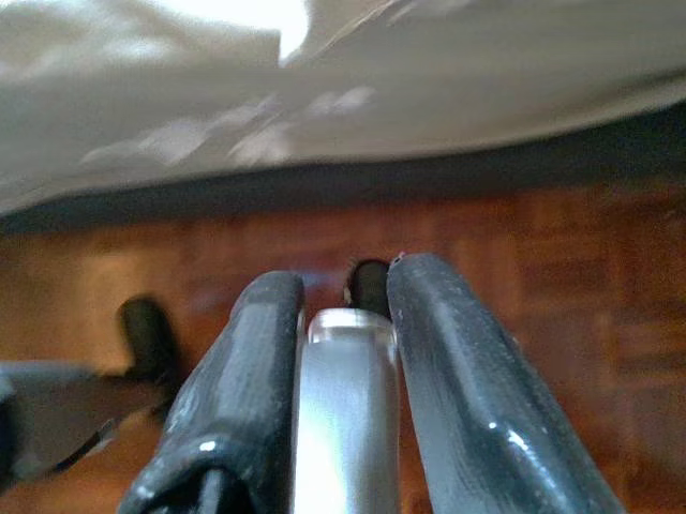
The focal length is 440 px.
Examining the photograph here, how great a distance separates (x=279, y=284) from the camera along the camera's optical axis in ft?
0.275

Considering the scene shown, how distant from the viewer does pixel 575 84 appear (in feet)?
0.803

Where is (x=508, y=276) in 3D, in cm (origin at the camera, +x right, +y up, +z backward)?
(26.4, -3.6, -65.5)

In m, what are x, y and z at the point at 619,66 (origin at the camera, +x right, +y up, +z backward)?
(0.155, 0.103, -0.232)

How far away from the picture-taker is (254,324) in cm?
6.9

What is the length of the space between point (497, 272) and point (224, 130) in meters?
0.506

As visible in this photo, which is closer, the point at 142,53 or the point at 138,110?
the point at 142,53

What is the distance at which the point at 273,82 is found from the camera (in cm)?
23.0

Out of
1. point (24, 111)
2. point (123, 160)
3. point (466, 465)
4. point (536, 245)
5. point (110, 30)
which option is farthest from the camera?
point (536, 245)

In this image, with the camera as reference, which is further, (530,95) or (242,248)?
(242,248)

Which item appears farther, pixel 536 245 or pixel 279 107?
pixel 536 245

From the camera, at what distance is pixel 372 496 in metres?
0.156

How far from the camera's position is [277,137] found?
0.294 m

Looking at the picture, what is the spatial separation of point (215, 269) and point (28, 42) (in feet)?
1.596

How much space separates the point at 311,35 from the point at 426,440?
0.592 feet

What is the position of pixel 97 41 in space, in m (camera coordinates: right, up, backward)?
(-0.128, 0.113, -0.225)

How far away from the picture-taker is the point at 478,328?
2.57 inches

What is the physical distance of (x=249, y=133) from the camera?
0.941ft

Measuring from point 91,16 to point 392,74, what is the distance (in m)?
0.159

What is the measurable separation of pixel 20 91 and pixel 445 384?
0.289 m

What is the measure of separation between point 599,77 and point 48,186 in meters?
0.397

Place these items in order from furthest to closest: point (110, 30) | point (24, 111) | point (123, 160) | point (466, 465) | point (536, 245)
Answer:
1. point (536, 245)
2. point (123, 160)
3. point (24, 111)
4. point (110, 30)
5. point (466, 465)

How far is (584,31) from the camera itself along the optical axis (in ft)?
0.649
